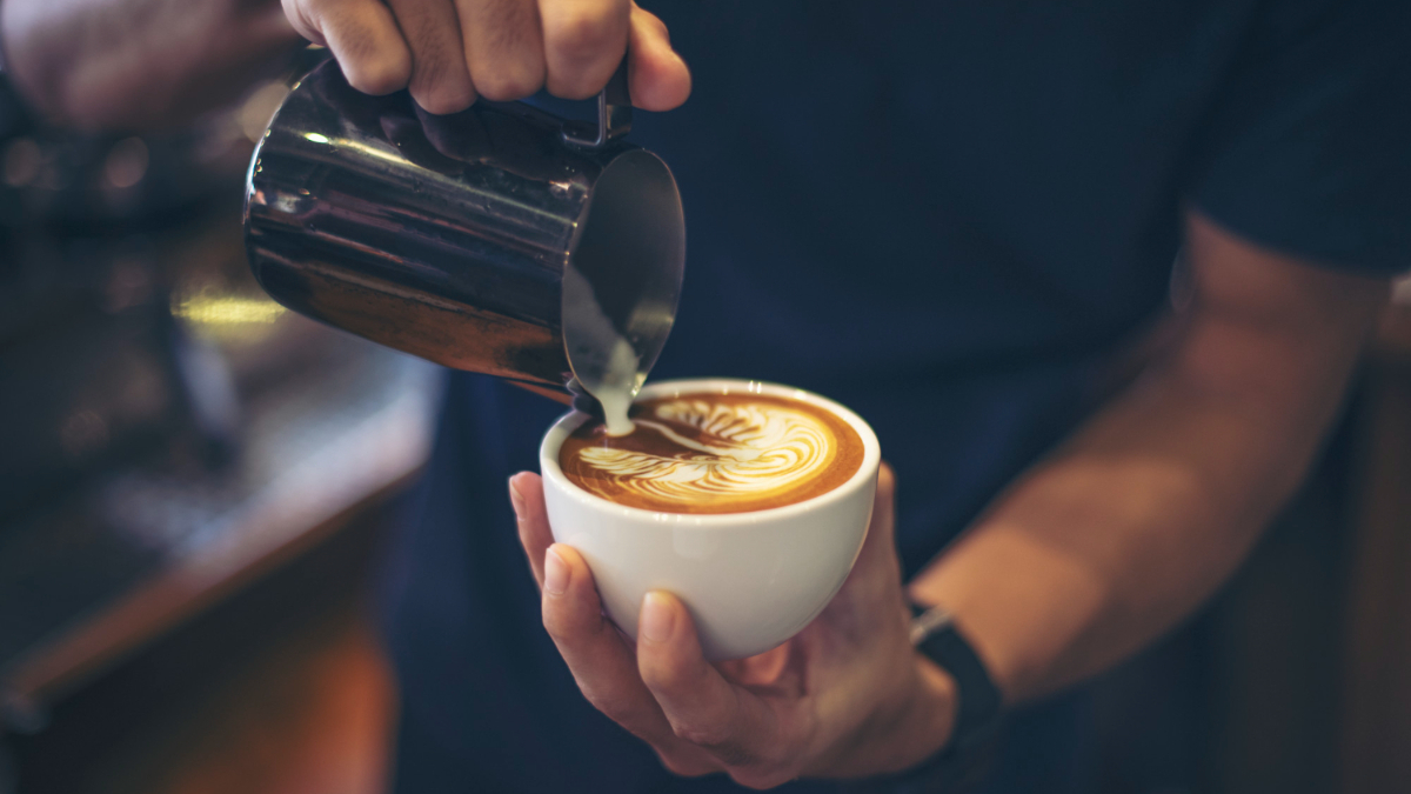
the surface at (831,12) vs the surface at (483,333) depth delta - 116 millimeters.
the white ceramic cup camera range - 279 millimeters.
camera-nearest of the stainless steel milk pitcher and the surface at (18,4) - The stainless steel milk pitcher.
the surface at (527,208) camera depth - 283 millimeters.
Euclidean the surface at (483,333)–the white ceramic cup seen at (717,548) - 88 millimeters.
